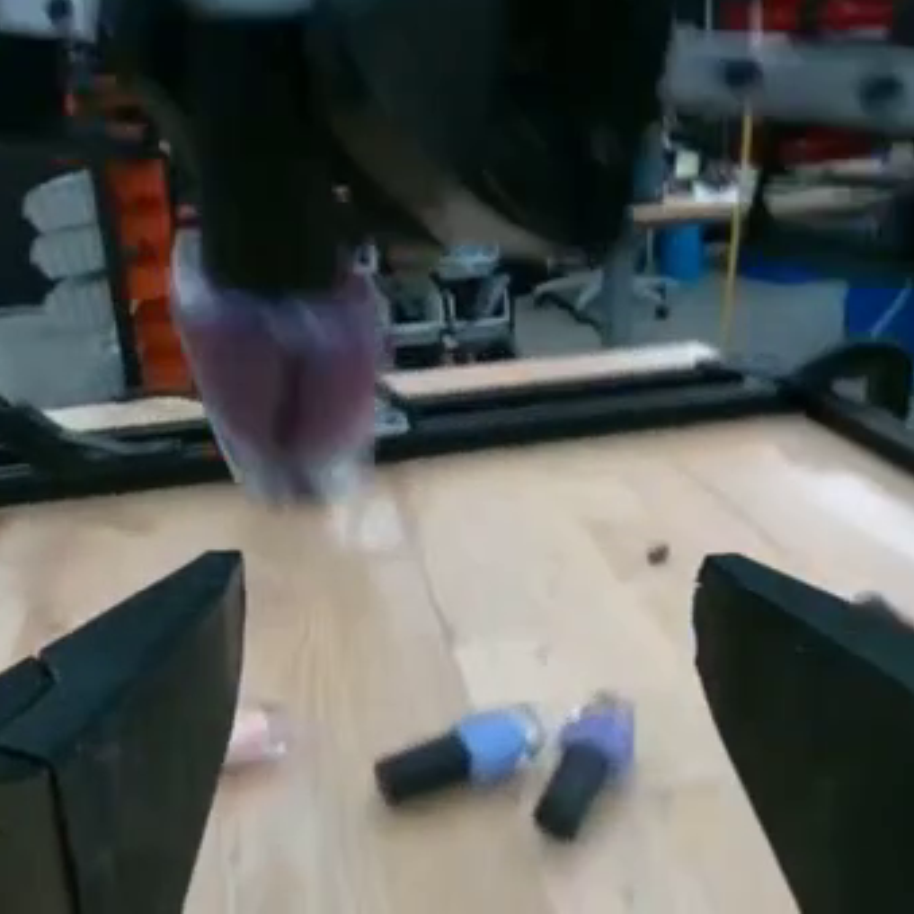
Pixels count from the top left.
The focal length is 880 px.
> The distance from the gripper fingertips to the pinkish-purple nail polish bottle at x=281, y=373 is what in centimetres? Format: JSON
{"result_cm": 3.5}
